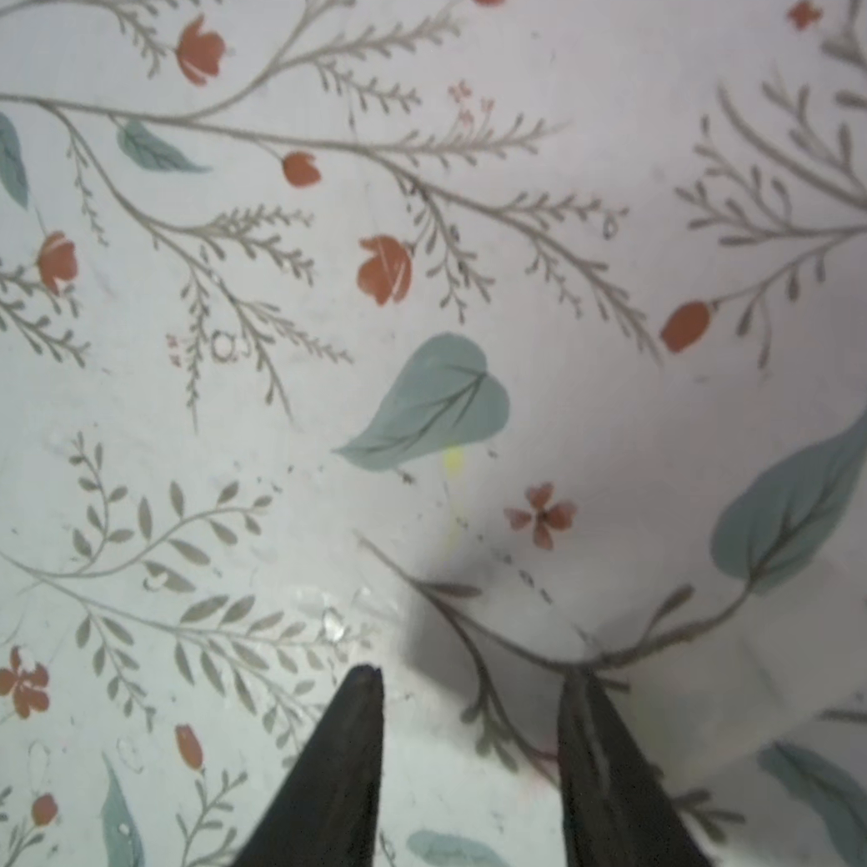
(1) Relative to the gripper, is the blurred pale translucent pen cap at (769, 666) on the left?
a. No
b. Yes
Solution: a. No
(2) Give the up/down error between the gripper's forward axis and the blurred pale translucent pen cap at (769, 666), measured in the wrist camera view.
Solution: Up by 1.0 cm.
